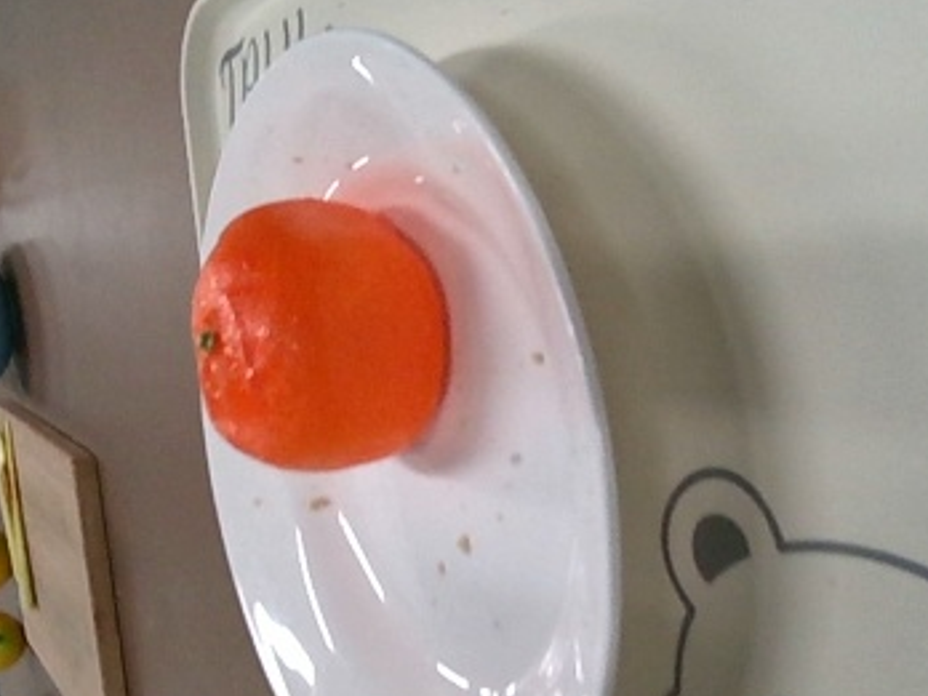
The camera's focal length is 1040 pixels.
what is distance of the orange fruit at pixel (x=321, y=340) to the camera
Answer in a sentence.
The orange fruit at pixel (x=321, y=340) sits 25.6 cm from the camera.
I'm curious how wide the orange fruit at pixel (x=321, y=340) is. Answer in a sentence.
Width-wise, the orange fruit at pixel (x=321, y=340) comes in at 6.7 cm.
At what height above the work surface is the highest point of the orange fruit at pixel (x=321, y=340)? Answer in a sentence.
Measured up from the work surface, the highest point of the orange fruit at pixel (x=321, y=340) is at 6.7 cm.
